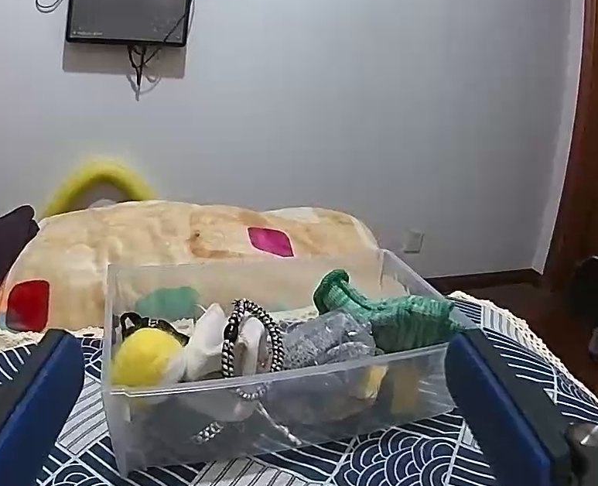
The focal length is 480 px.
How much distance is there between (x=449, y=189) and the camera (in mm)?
2025

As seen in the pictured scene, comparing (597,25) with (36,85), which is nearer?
(36,85)

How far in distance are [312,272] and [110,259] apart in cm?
44.1

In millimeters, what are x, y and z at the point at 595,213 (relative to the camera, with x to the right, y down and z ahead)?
(1437, -113, 1978)

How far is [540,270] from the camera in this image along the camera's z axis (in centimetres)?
236.6

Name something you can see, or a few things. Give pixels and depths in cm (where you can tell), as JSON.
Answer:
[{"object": "black-and-white cord", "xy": [273, 341]}, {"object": "clear plastic bin", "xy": [141, 432]}, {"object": "green knit sock", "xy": [390, 316], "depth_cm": 31.1}, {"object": "yellow plush ball", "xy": [145, 358], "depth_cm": 24.8}, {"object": "folded beige blanket", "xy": [203, 238], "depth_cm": 83.9}]

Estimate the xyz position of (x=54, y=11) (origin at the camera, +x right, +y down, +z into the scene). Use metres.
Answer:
(-0.785, -0.737, 1.256)

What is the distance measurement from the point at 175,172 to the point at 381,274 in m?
1.278

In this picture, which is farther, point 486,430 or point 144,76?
point 144,76

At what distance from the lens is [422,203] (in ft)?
6.567

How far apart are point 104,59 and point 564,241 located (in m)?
2.246

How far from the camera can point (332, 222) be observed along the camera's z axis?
40.17 inches

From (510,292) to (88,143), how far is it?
6.711ft

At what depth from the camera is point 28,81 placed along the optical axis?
1.309m

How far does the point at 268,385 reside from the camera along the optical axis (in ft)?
0.868

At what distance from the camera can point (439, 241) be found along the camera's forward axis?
2.107m

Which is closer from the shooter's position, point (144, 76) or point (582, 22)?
point (144, 76)

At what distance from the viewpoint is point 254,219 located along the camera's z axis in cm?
95.7
